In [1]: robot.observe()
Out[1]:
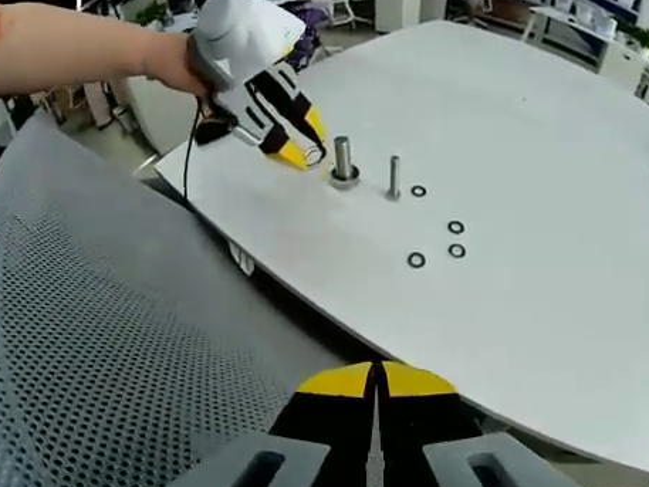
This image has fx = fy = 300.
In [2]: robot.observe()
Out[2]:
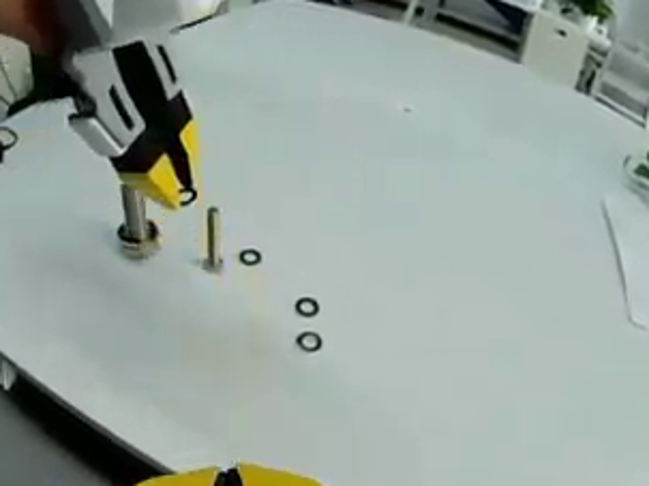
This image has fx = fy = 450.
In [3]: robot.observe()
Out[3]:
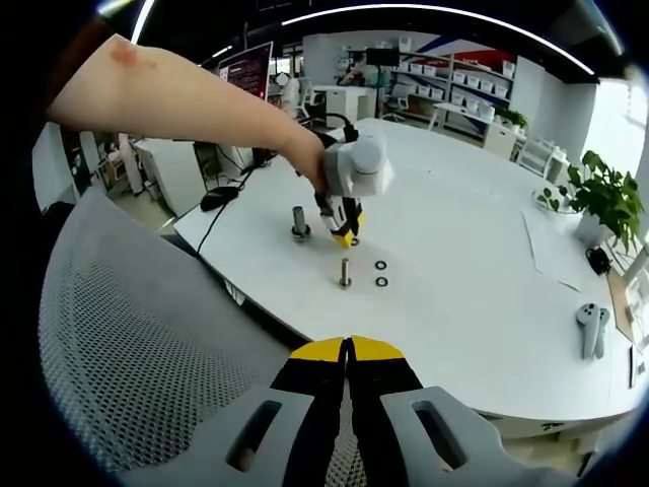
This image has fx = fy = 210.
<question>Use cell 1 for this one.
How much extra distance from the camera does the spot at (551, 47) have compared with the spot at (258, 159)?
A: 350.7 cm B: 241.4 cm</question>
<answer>B: 241.4 cm</answer>
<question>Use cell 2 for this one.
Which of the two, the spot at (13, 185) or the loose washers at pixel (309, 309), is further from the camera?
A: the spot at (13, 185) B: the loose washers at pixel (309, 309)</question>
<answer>A: the spot at (13, 185)</answer>
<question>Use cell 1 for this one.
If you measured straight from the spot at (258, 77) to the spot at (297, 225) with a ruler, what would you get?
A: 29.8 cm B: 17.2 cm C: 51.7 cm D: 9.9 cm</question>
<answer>B: 17.2 cm</answer>
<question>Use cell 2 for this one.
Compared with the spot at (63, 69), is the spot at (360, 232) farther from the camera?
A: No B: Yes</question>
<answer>B: Yes</answer>
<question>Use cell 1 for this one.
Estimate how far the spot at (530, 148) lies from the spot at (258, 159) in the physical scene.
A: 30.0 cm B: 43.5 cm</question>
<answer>B: 43.5 cm</answer>
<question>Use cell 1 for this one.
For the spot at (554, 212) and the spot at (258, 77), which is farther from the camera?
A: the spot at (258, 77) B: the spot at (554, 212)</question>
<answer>B: the spot at (554, 212)</answer>
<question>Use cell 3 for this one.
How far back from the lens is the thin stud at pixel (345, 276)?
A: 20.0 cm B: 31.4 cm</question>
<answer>B: 31.4 cm</answer>
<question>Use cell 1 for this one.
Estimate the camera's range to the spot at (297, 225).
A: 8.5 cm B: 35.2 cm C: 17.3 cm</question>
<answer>B: 35.2 cm</answer>
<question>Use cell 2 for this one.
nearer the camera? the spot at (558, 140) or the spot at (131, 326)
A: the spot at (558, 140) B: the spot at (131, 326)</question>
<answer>B: the spot at (131, 326)</answer>
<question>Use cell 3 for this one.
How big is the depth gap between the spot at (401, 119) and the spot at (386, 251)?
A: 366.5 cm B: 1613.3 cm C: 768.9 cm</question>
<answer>A: 366.5 cm</answer>
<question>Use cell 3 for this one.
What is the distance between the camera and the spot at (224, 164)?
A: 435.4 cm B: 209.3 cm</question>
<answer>B: 209.3 cm</answer>
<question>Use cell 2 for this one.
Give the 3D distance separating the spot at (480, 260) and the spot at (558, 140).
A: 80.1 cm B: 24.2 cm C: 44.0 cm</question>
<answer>C: 44.0 cm</answer>
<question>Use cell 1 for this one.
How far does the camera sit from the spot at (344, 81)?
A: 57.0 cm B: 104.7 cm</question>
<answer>A: 57.0 cm</answer>
